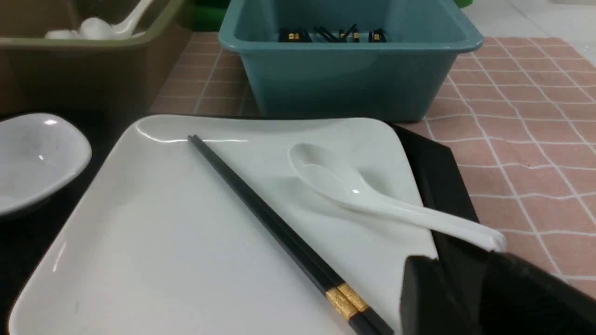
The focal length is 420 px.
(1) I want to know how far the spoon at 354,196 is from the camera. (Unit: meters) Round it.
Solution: 0.33 m, roughly.
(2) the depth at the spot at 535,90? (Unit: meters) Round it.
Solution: Its depth is about 0.50 m.
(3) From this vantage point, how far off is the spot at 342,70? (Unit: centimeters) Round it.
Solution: That's 38 cm.
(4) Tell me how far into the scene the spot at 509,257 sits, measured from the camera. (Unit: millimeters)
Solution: Depth: 106 mm.
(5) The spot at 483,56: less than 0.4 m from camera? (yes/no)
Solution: no
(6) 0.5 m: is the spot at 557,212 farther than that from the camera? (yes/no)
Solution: no
